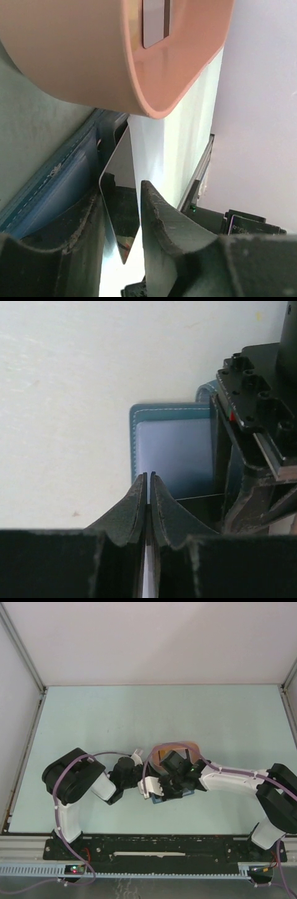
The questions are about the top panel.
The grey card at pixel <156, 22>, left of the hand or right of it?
right
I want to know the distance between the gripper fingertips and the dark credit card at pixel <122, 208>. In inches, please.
about 0.5 in
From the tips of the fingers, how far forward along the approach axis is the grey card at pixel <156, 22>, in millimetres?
about 89 mm
